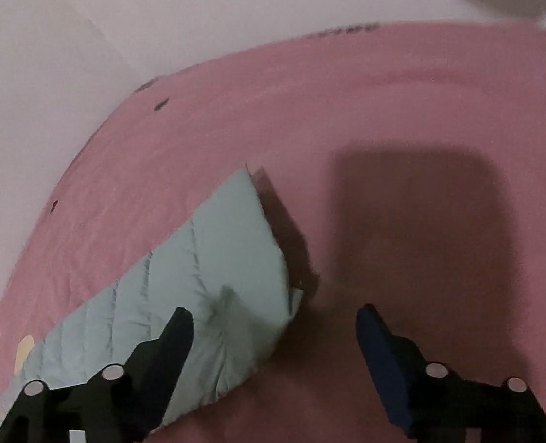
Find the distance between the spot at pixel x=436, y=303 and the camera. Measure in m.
0.120m

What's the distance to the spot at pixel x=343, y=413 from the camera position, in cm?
11.3cm

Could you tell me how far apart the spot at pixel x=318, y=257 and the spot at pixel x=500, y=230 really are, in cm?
10.3cm

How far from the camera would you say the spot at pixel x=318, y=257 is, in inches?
6.6in

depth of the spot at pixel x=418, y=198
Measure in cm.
15.3cm

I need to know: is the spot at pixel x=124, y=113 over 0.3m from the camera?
Yes

